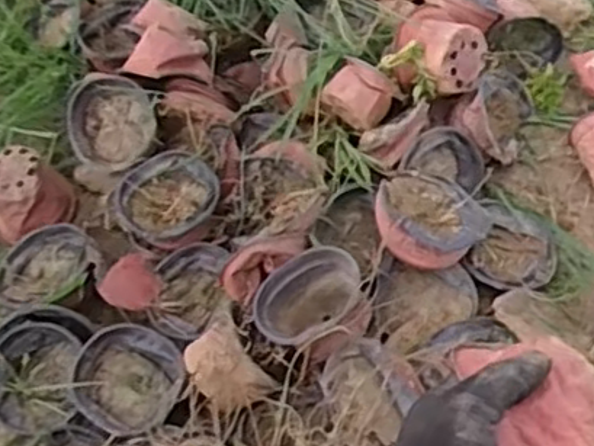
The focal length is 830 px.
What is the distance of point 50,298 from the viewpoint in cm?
84.1

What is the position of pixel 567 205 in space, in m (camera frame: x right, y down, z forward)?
(0.289, -0.018, 0.873)

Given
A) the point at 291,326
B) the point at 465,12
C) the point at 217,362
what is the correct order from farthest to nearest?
the point at 465,12 → the point at 291,326 → the point at 217,362

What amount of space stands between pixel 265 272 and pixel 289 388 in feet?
0.390

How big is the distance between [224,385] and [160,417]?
77mm

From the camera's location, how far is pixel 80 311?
867 mm

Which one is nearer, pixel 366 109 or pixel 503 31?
pixel 366 109

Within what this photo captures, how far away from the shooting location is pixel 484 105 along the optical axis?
0.905 metres

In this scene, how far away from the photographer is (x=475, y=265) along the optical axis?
2.675 feet

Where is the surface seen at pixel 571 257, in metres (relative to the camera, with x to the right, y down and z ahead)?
(0.283, 0.036, 0.845)

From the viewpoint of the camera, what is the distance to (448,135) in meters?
0.877

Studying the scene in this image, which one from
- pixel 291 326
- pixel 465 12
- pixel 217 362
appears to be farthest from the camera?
pixel 465 12

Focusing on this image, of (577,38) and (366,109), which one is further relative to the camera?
(577,38)

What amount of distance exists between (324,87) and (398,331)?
27.7 cm

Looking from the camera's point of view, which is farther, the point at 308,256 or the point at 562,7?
the point at 562,7

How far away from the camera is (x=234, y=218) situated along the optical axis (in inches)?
34.93

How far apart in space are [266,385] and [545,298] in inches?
10.98

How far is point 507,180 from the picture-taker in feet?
3.032

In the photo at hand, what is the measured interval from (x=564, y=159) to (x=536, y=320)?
0.866 ft

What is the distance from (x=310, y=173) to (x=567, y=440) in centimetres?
50.8

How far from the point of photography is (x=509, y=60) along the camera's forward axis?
0.984 meters

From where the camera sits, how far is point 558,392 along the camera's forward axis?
0.427 meters

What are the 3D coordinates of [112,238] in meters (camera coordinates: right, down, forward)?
(-0.194, 0.016, 0.886)
